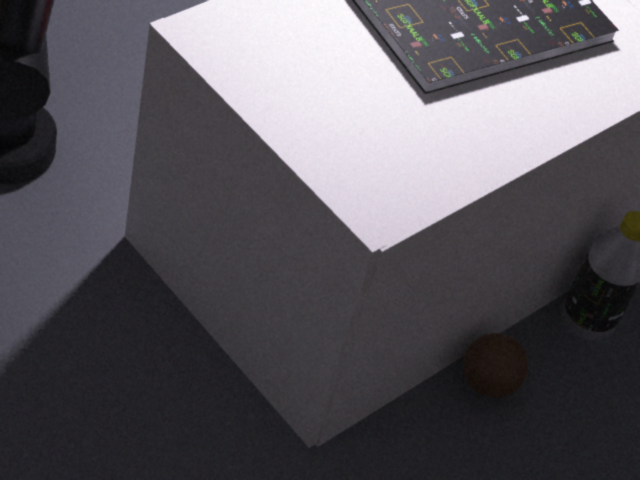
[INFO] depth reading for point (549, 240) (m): 1.46
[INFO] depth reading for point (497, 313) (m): 1.51
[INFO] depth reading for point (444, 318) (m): 1.41
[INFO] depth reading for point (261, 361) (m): 1.43
